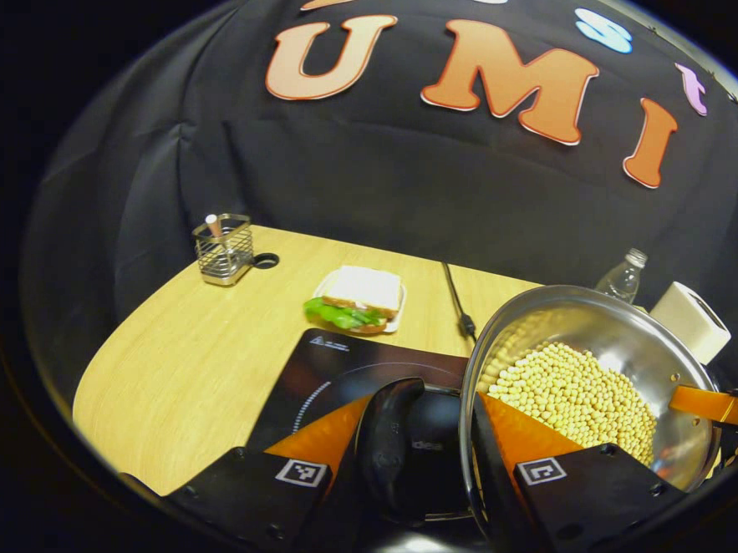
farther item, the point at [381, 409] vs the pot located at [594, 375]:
The pot located at [594, 375]
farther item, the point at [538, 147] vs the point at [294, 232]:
The point at [294, 232]
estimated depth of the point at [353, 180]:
58.5 centimetres
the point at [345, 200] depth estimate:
61.8 centimetres
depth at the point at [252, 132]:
56.8 centimetres
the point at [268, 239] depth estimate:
59.5 centimetres
